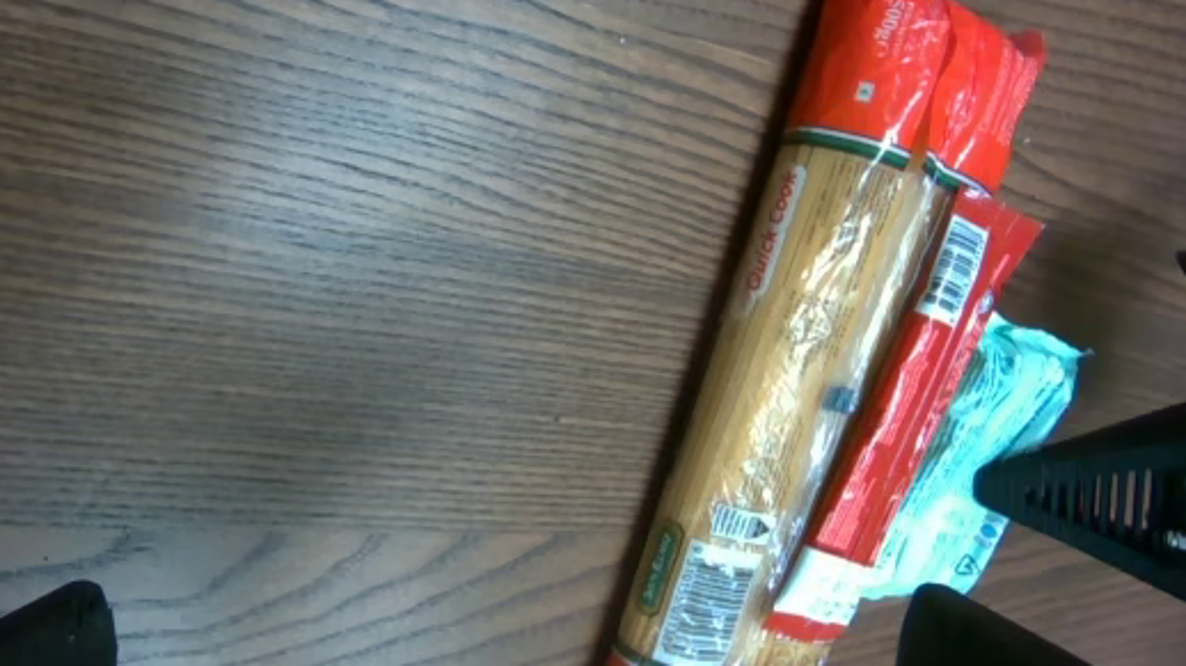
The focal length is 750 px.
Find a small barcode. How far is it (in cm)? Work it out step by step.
Position in the image: (962, 248)
Edges: (937, 320), (972, 225)
Size in the image = √((972 - 937)² + (320 - 225)²) = 101 px
True size ≈ 3.2 cm
Depth = focal length × true size / size in the image = 750 × 3.2 / 101 = 23.8 cm
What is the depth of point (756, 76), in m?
0.24
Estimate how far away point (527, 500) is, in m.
0.25
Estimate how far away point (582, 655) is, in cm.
26.9
